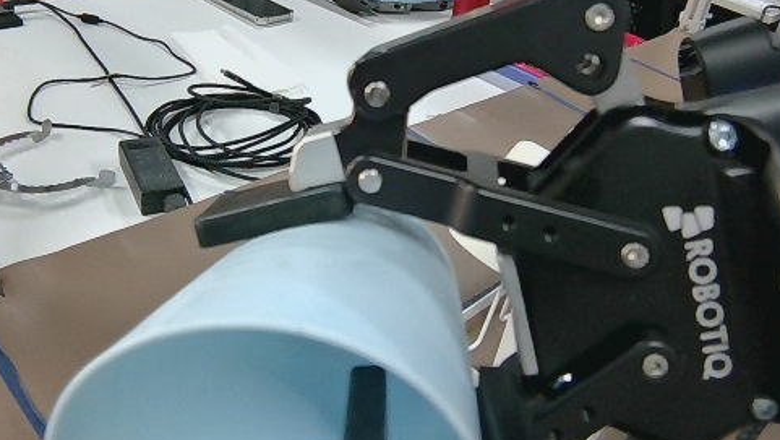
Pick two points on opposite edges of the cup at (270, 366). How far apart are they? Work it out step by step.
Actual span ≈ 7.3 cm
Opposite edges: (86, 366), (469, 366)
Apparent span = 469 - 86 = 383 px
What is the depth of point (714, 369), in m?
0.17
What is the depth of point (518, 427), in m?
0.13
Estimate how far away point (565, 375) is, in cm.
16.9
